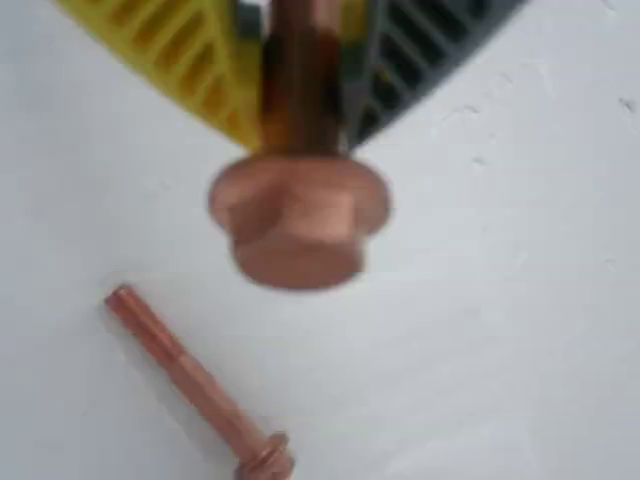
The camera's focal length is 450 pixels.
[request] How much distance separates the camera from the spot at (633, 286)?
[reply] Relative to the camera, the spot at (633, 286) sits at a depth of 234 millimetres.
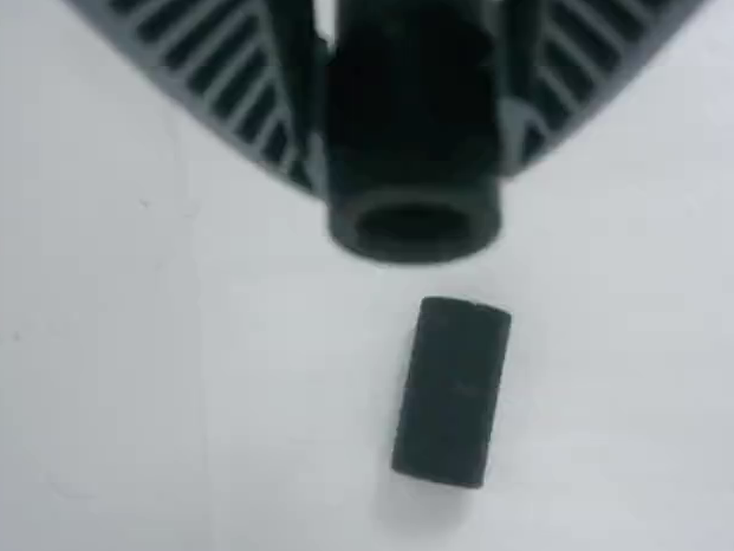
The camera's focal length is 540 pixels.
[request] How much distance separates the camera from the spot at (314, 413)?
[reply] Relative to the camera, the spot at (314, 413) sits at a depth of 238 millimetres.
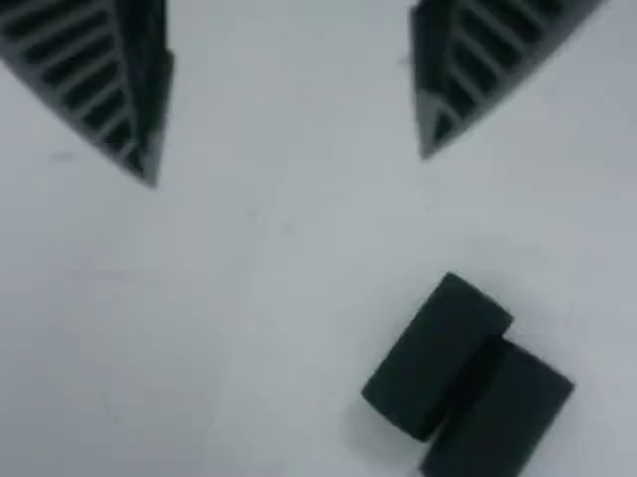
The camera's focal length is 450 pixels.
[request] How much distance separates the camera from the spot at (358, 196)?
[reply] Relative to the camera, the spot at (358, 196) sits at a depth of 218 millimetres.
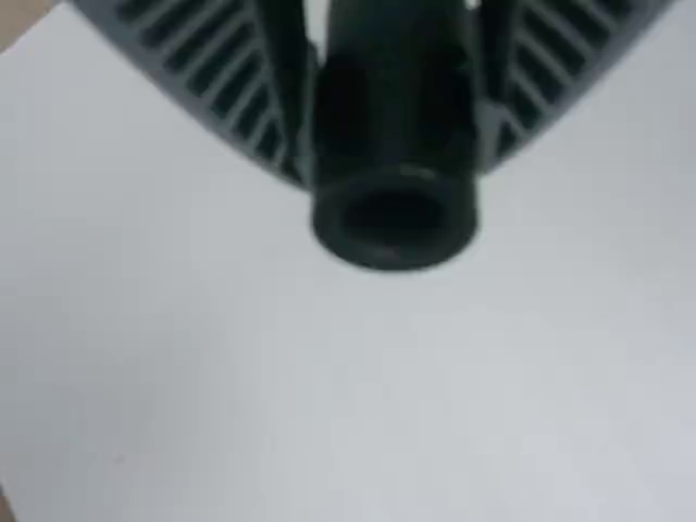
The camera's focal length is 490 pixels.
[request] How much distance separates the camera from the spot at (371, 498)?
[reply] Relative to the camera, the spot at (371, 498) sits at a depth of 308 millimetres.
